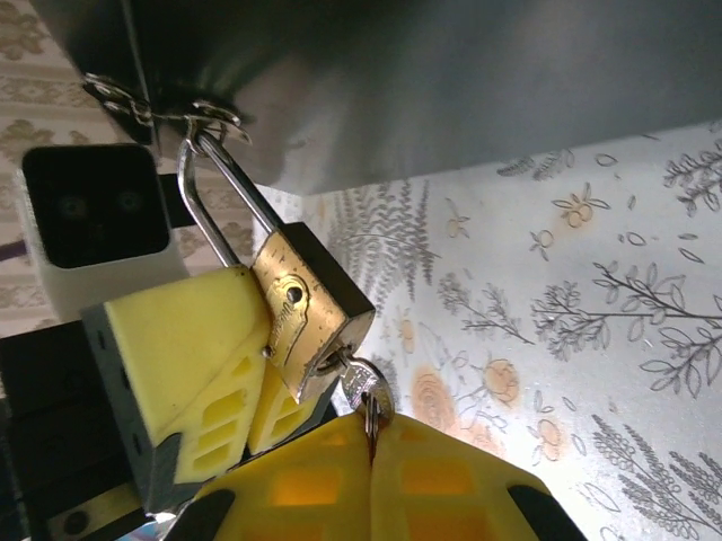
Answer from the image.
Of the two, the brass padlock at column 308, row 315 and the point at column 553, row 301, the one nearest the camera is the brass padlock at column 308, row 315.
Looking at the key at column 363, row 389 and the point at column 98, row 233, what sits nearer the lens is the key at column 363, row 389.
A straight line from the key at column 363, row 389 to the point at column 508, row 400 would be 9 cm long.
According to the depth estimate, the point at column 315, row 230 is 37 cm from the camera.
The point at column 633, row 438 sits 12 cm from the camera.
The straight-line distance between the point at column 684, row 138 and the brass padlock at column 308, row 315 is 10 cm.
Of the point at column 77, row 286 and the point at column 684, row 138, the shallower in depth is the point at column 684, row 138.
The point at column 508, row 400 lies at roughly 16 cm from the camera.
